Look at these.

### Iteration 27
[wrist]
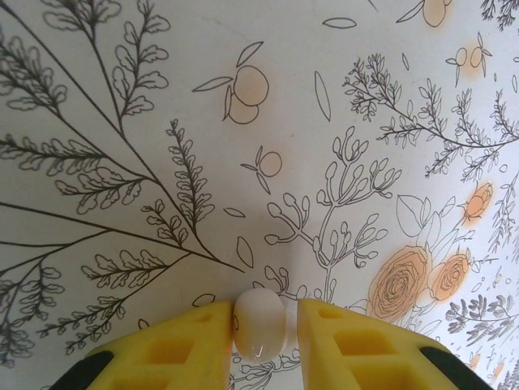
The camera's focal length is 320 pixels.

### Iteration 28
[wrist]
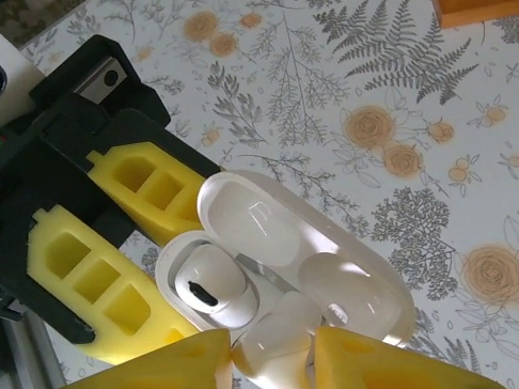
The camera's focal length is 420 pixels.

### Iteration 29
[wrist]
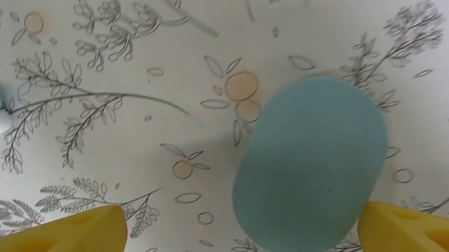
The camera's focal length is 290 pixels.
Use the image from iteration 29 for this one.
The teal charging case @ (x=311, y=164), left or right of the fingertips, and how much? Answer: 2.5 cm to the right
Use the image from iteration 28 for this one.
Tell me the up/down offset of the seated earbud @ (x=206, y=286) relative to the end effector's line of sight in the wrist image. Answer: 1.0 cm up
